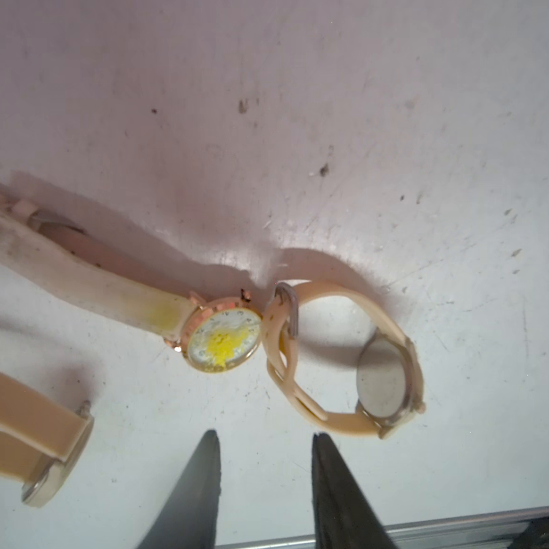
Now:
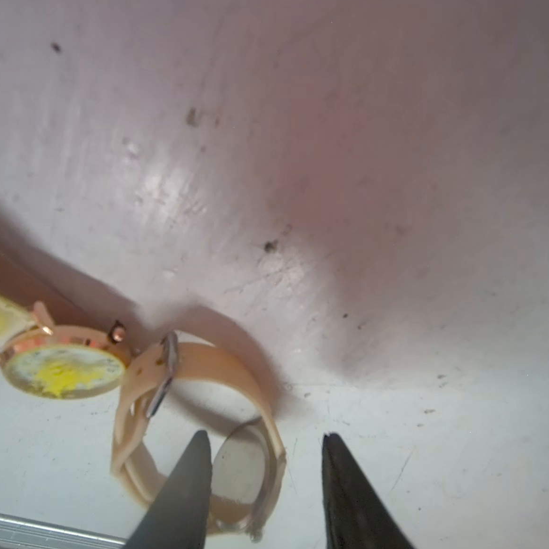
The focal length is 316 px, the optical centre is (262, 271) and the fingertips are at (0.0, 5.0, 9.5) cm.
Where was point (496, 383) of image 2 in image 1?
out of view
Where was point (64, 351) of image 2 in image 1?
[218, 322]
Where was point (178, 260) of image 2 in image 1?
[267, 218]
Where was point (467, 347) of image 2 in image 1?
[514, 173]
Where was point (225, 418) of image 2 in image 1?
[348, 348]
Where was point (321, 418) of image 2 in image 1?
[426, 307]
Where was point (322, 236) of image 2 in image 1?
[356, 142]
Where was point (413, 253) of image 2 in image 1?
[428, 116]
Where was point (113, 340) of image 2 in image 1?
[246, 300]
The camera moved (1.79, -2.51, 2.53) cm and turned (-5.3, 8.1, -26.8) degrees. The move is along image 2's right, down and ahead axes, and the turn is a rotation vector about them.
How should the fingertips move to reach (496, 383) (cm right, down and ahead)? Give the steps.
Same point in image 1: out of view, so can't triangulate
Depth ≈ 10.8 cm
Right of the camera ≈ 8.0 cm
Down from the camera ≈ 3.6 cm
From the fingertips = (right, down, depth) − fingertips = (8.0, 3.6, 10.8) − (0.0, 5.0, 9.5) = (8.0, -1.4, 1.3) cm
Between the fingers? no
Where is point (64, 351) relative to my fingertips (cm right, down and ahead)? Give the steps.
Same point in image 1: (218, 322)
Lens distortion: small
Corrected for the turn = (218, 322) rotated by (5.3, -8.1, 26.8) degrees = (161, 258)
Disparity in x = 161 − 64 = 97 px
Pixels from centre = 161 − 262 = -101 px
Depth = (focal length × move right − pixels from centre × move ahead) ÷ disparity = (316 × 1.79 − (-101) × 2.53) ÷ 97 = (565.64 − (-255.53)) ÷ 97 = 821.17 ÷ 97 = 8.5 cm
Right of the camera = (x − centre x) × depth ÷ focal length = (64 − 262) × 8.5 ÷ 316 = -5.3 cm
Down from the camera = (y − centre y) × depth ÷ focal length = (351 − 271) × 8.5 ÷ 316 = 2.2 cm
From the fingertips = (right, down, depth) − fingertips = (-5.3, 2.2, 8.5) − (0.0, 5.0, 9.5) = (-5.3, -2.8, -1.0) cm
Between the fingers? no
